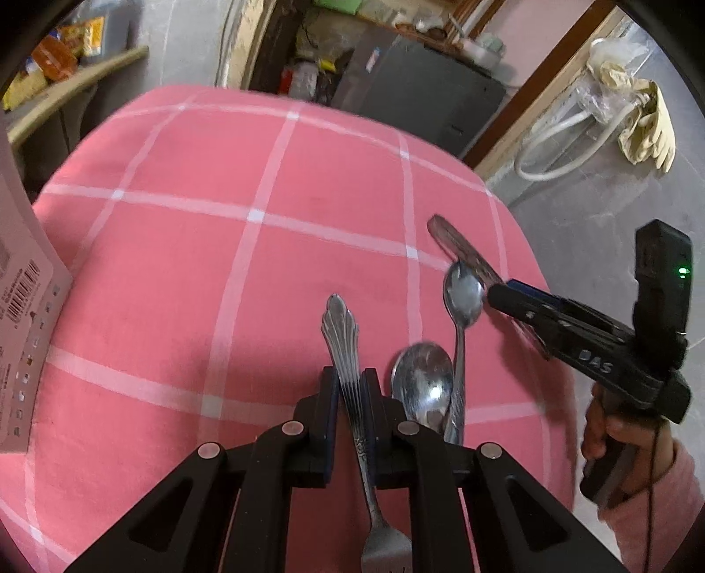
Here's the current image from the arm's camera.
The additional distance from the camera to the surface at <555, 365>, beyond the surface at <165, 421>, is 8.8 cm.
From where the picture was taken, the surface at <346, 496> is about 9.9 cm away.
For the surface at <350, 151> versus the surface at <398, 453>, the deeper object is the surface at <350, 151>.
Relative to the camera, the surface at <231, 96> sits at a depth of 17.5 cm.
The surface at <165, 421> lies at a distance from the surface at <398, 453> of about 9.3 cm.
